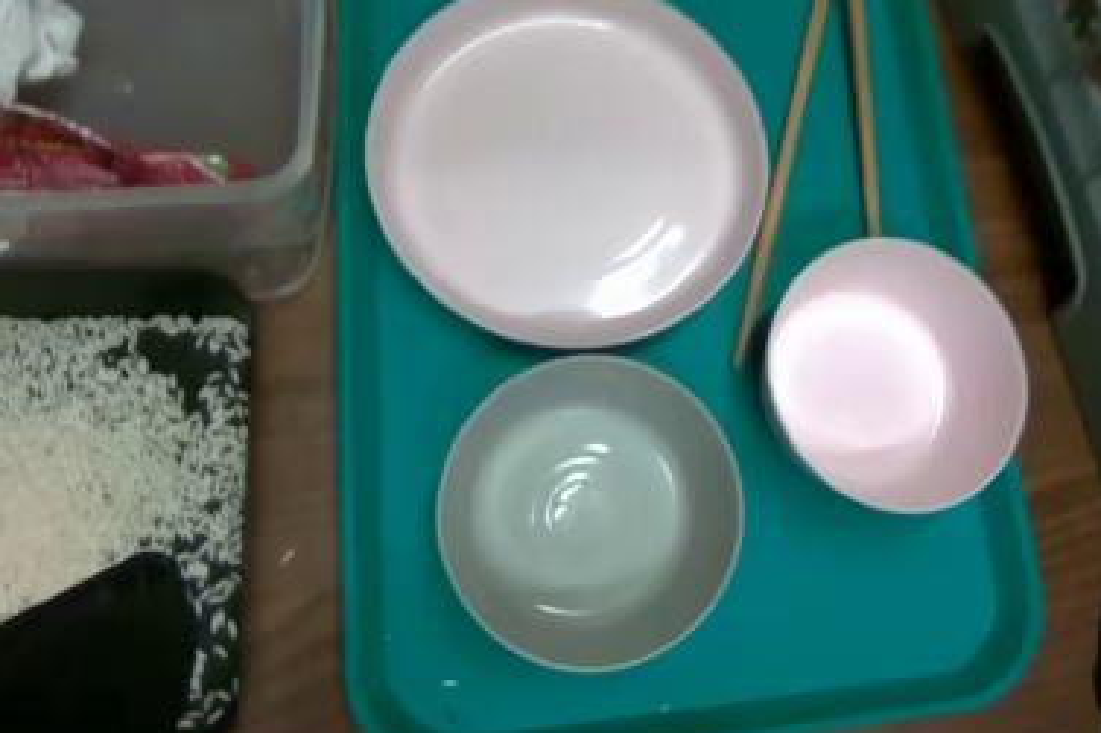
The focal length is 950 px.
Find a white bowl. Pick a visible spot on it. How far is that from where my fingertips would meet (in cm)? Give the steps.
Where the fingertips would meet: pixel (641, 607), depth ≈ 9.5 cm
White bowl: pixel (588, 509), depth ≈ 41.2 cm
Forward = object depth - fingertip depth = 41.2 - 9.5 = 31.7 cm
Right of the fingertips ≈ -2.6 cm
Down from the fingertips ≈ 6.9 cm
Total distance = √(forward² + right² + down²) = √(31.7² + (-2.6)² + 6.9²) = 32.5 cm
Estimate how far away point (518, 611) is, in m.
0.381
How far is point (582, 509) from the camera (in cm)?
41.1
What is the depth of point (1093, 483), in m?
0.467
